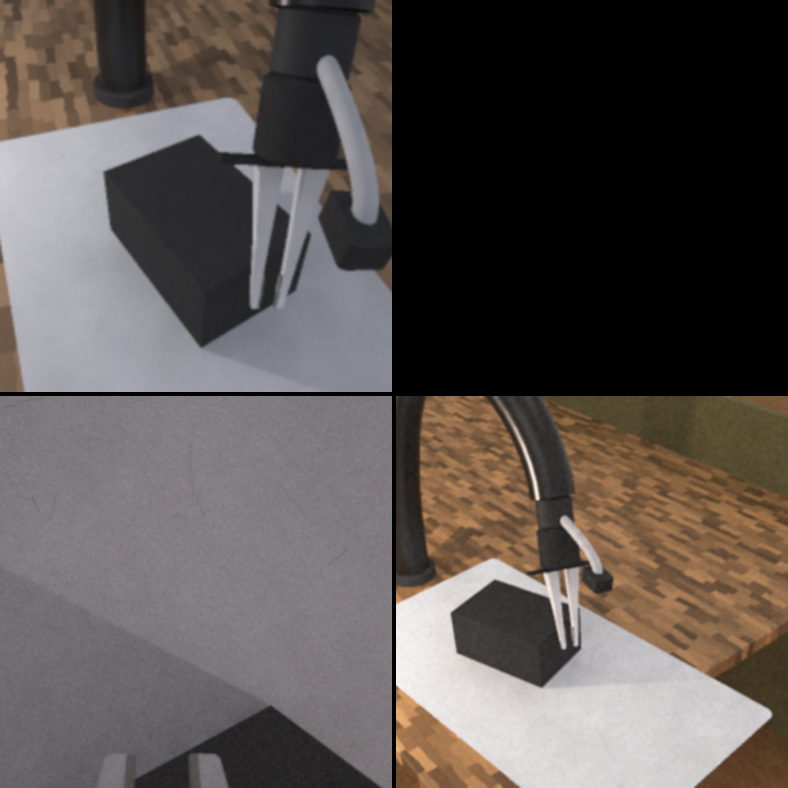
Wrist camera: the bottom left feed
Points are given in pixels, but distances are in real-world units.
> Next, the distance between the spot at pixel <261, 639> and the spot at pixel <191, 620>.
Best guess: 2.8 cm.
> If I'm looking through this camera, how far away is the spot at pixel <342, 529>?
The depth is 20.9 cm.
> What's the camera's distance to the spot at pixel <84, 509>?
Estimated at 18.8 cm.
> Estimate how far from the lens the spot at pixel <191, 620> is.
It's 19.9 cm away.
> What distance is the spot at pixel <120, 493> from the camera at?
I'd estimate 19.0 cm.
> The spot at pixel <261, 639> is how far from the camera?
Roughly 20.5 cm from the viewpoint.
